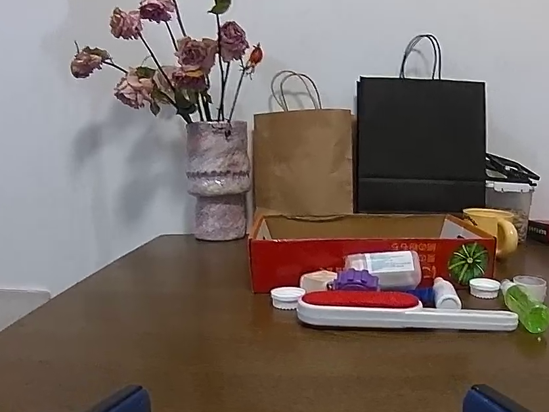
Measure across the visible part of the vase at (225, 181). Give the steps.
Actual size ≈ 12.6 cm
Endpoints: (188, 181), (250, 181)
Apparent size = 250 - 188 = 62 px
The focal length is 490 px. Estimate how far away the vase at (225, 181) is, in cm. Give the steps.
Distance from the camera = focal length × actual size / apparent size = 490 × 12.6 / 62 = 99.6 cm
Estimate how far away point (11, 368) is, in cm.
40.4
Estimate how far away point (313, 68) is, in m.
0.989
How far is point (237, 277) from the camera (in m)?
0.717
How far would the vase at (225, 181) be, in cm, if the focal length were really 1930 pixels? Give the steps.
Distance from the camera = focal length × actual size / apparent size = 1930 × 12.6 / 62 = 392.2 cm
